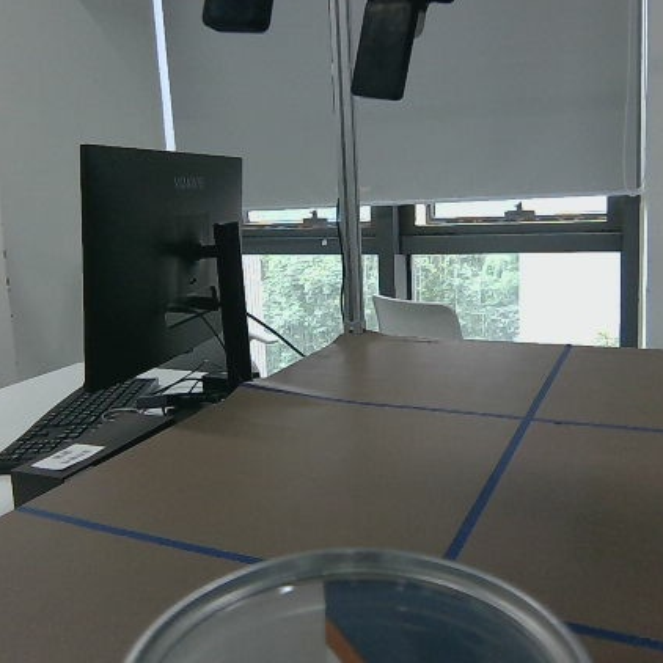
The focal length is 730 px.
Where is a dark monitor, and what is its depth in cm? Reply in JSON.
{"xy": [159, 211], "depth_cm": 105.8}
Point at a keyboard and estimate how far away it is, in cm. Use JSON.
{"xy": [79, 415], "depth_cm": 121.9}
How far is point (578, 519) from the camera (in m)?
0.608
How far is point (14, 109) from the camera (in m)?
2.153
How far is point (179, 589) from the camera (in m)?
0.530
